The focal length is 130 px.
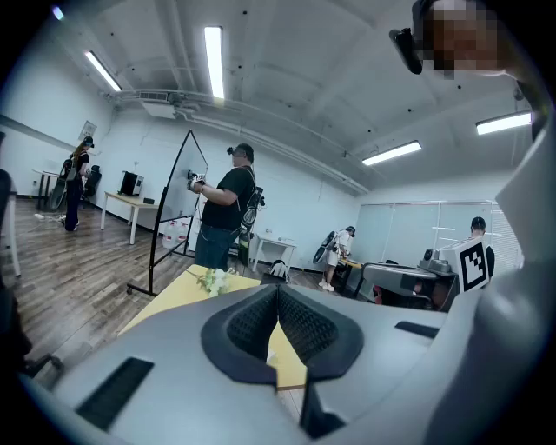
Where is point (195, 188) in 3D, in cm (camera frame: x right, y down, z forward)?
(-77.4, -30.3, 107.1)

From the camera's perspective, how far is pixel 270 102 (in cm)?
272.6

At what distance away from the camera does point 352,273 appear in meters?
3.40

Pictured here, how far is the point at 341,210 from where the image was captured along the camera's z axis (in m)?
4.35

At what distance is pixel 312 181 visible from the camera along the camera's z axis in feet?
13.52

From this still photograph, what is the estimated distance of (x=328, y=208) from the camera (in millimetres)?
4223

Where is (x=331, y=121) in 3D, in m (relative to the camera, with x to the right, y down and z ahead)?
(1.447, -2.788, 3.018)

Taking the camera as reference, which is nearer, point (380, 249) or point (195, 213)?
point (195, 213)

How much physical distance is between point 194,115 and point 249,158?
2.81m

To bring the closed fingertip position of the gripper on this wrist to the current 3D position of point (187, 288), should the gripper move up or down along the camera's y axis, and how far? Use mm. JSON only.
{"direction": "down", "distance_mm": 266}

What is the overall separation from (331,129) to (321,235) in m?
3.29

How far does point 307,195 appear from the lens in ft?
13.31

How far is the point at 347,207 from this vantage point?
442.2 cm

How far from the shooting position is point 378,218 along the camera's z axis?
358.9cm

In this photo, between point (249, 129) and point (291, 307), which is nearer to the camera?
point (291, 307)

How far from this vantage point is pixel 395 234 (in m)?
2.87

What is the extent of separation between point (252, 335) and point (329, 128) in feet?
14.84

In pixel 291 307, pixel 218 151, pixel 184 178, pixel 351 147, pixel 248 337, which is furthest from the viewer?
pixel 351 147

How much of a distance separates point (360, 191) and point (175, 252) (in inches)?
228.35

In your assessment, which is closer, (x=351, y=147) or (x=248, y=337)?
(x=248, y=337)

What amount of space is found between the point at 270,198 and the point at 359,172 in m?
3.41

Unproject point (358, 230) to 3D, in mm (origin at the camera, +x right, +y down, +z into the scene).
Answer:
(2745, 335, 4185)

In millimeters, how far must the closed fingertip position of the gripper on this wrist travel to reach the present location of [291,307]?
23

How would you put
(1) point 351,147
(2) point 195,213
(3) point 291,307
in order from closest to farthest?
(3) point 291,307 < (2) point 195,213 < (1) point 351,147

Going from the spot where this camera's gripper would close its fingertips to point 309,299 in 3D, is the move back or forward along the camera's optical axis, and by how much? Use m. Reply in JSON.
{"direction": "back", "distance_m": 0.026}

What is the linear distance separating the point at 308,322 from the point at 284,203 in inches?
150.83

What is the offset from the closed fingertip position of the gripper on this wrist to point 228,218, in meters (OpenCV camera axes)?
(-0.493, -0.078, 1.109)
